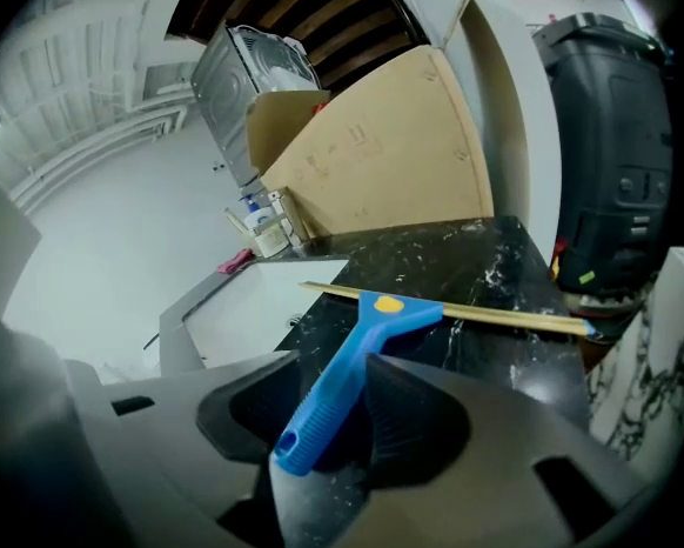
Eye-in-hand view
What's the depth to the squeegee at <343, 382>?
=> Approximately 112 mm.
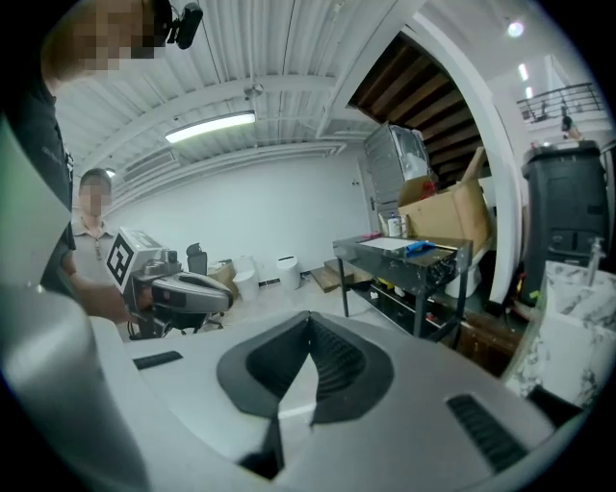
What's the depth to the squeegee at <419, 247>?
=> Approximately 640 mm.
